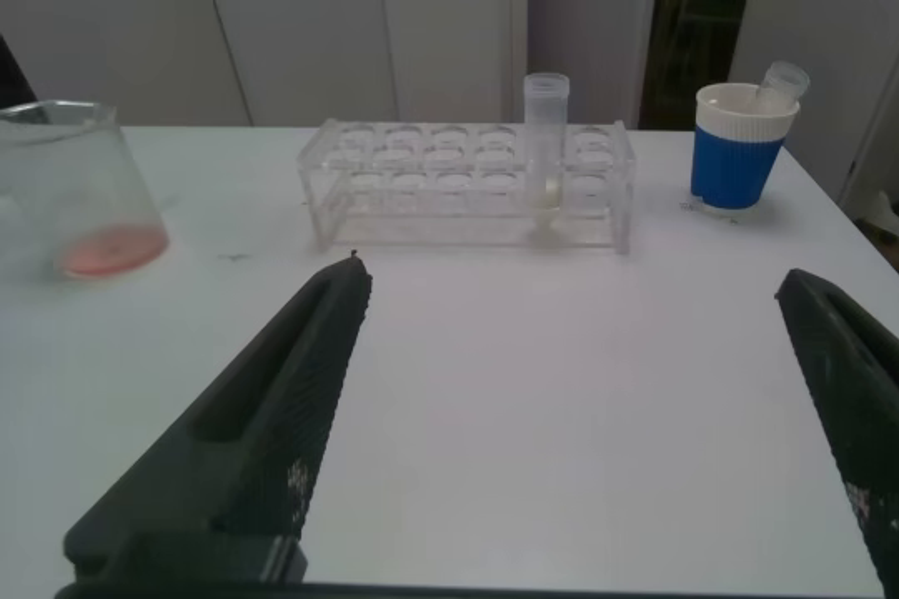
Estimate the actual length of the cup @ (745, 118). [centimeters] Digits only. 11
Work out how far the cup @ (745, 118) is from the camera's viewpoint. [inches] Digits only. 16
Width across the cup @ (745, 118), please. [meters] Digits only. 0.06
